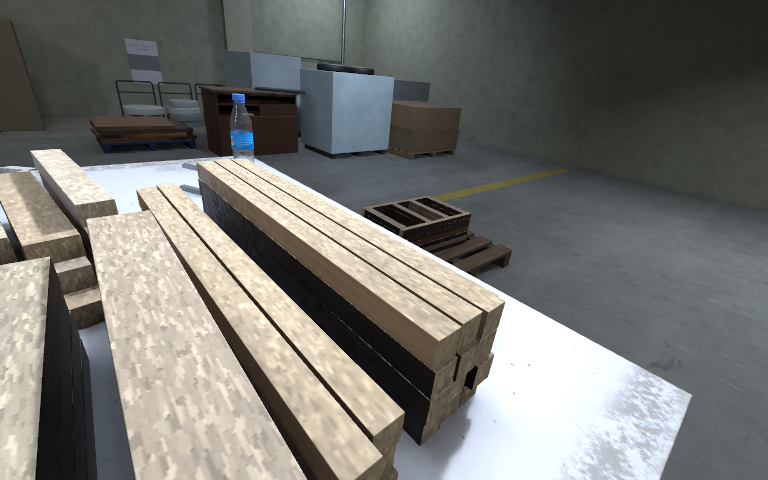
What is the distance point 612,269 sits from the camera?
238.6cm

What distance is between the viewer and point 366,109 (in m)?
4.619

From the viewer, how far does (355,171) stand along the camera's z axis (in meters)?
4.148

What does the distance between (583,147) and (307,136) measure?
14.000ft

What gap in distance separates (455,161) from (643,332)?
3.798 metres

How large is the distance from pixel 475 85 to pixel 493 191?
143.73 inches

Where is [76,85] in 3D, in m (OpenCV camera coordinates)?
(-4.944, -2.484, 5.537)

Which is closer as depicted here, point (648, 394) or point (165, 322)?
point (165, 322)

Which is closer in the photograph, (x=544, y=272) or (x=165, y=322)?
(x=165, y=322)

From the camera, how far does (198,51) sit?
6.424 metres

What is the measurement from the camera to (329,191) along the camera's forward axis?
3379 millimetres

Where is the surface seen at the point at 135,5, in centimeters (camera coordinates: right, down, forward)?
(-406.6, -383.7, 563.5)

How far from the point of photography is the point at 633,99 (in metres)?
4.827

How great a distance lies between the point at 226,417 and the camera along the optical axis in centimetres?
15.2

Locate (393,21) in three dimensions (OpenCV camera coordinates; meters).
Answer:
(0.213, -4.908, 7.736)

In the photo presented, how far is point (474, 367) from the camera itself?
12.45 inches

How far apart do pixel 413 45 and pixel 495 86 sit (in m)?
2.311

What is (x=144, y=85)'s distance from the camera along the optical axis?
609.6cm

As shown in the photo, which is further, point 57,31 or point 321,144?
point 57,31

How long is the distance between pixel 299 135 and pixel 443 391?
6.039 m

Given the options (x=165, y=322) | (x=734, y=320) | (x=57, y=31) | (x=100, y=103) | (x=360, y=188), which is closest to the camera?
(x=165, y=322)

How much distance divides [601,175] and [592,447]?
19.291ft

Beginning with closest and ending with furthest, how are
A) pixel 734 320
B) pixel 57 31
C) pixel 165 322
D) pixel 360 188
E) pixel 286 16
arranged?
1. pixel 165 322
2. pixel 734 320
3. pixel 360 188
4. pixel 57 31
5. pixel 286 16
